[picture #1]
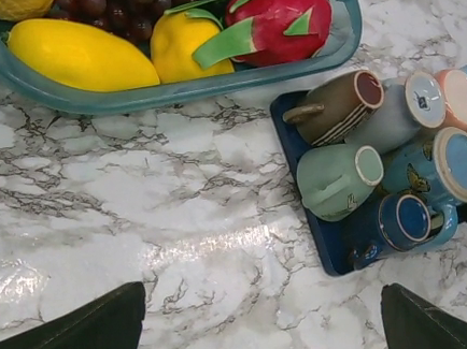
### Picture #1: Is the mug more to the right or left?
Right

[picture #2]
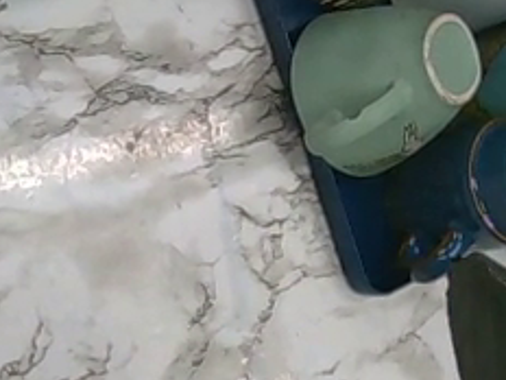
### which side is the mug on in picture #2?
Right

